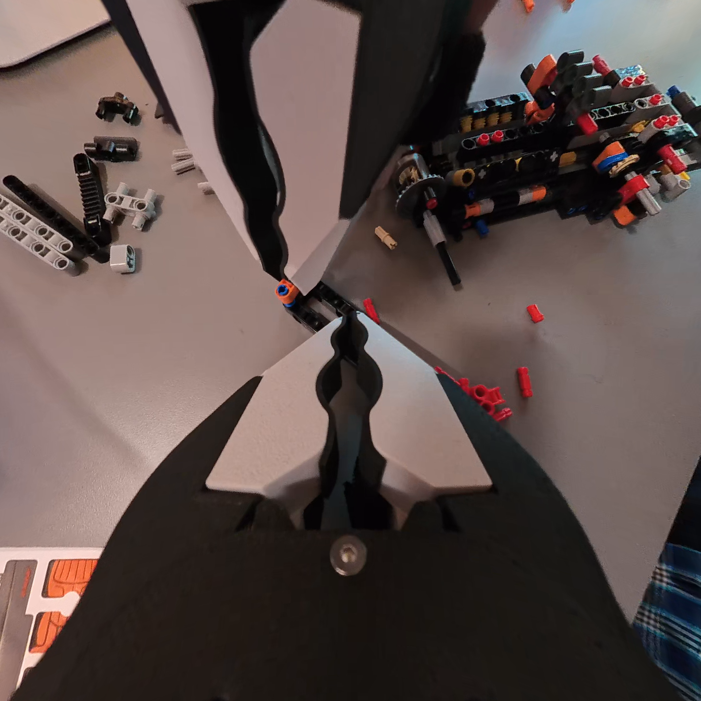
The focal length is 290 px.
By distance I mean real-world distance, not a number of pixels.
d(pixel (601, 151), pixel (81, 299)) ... 30.5 centimetres.
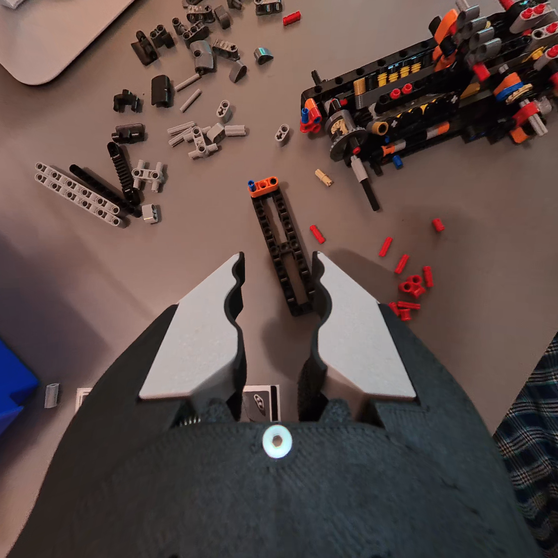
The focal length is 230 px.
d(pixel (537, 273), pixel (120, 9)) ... 40.9 centimetres.
